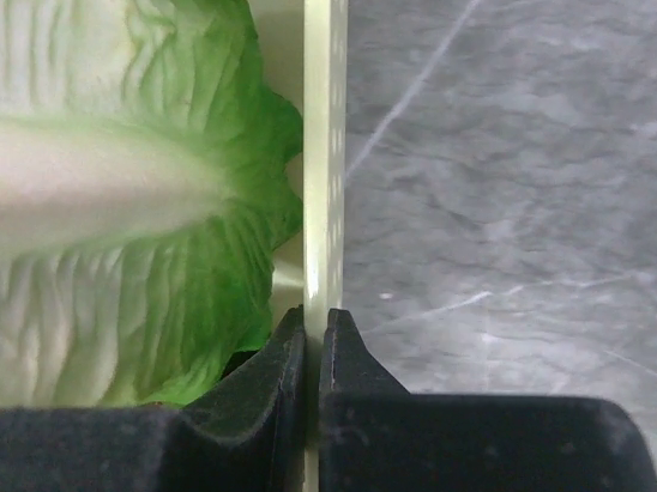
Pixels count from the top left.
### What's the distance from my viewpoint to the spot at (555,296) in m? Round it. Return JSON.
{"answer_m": 0.23}

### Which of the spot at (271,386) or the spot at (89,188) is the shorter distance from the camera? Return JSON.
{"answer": "spot at (271,386)"}

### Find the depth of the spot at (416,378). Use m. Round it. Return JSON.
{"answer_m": 0.24}

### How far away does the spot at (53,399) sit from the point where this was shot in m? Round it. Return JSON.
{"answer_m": 0.12}

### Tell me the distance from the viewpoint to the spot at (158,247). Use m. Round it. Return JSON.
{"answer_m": 0.13}

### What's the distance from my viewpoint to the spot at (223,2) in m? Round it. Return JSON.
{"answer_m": 0.14}

